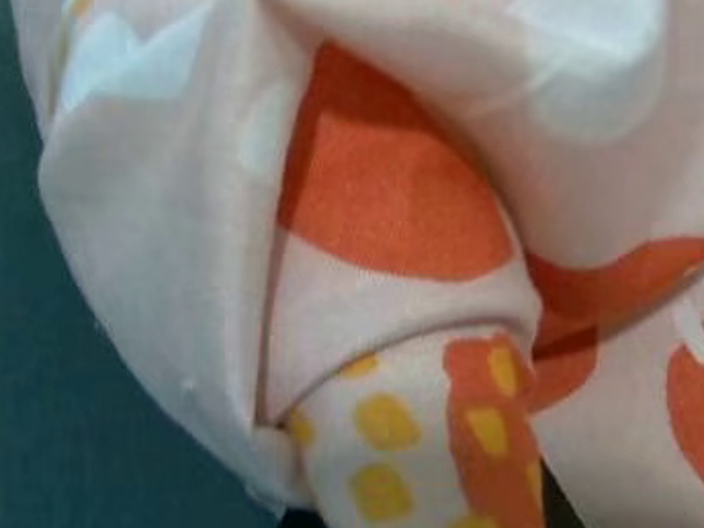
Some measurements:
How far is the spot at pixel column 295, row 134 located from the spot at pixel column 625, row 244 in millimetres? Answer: Somewhere around 44 millimeters.
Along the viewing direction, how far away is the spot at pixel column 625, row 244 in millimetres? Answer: Approximately 96 millimeters.
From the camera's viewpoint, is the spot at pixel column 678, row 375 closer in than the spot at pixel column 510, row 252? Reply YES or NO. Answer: NO.
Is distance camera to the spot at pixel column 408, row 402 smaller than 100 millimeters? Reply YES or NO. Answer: YES.
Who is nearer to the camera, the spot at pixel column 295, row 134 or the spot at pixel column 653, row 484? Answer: The spot at pixel column 295, row 134 is closer to the camera.
